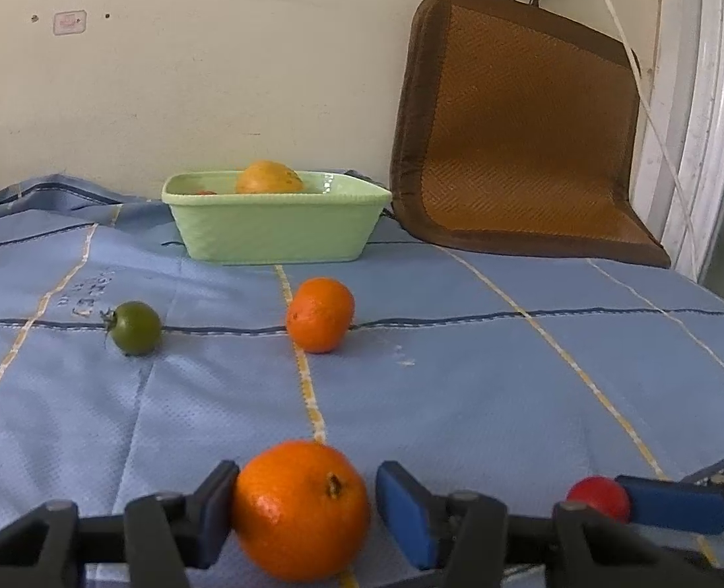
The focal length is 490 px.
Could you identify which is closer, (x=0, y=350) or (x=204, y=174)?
(x=0, y=350)

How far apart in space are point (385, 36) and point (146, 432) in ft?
1.506

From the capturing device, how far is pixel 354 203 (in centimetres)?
34.2

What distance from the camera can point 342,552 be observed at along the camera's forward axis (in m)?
0.118

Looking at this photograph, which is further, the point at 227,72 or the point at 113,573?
the point at 227,72

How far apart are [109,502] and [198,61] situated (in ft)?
1.398

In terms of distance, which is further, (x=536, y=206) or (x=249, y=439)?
(x=536, y=206)

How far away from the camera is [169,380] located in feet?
0.682

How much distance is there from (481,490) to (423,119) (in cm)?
42.7

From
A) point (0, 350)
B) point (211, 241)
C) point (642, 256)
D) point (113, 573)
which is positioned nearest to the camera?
point (113, 573)

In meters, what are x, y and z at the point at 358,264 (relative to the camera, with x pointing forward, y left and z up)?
(0.374, 0.003, 0.023)

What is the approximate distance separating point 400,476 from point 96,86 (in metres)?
0.465

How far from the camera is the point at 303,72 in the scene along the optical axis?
468mm

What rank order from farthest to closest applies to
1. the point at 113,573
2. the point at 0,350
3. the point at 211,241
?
the point at 211,241 > the point at 0,350 > the point at 113,573

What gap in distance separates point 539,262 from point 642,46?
441mm

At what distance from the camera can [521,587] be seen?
0.129 metres

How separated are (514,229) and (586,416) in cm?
31.7

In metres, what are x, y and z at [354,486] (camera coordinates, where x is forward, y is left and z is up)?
(0.127, 0.002, -0.052)

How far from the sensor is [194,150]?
0.469m

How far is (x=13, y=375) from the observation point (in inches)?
7.59

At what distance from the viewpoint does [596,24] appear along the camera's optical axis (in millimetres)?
529

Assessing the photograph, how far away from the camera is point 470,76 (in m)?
0.493

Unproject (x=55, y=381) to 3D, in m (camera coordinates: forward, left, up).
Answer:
(0.195, 0.142, -0.037)
